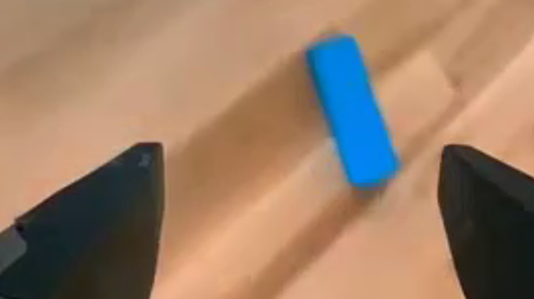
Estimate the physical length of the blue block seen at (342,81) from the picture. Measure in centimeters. Probably 7.9 centimeters.
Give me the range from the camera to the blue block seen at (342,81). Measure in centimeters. Estimated at 33.5 centimeters.
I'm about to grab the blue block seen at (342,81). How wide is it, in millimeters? It's about 27 millimeters across.
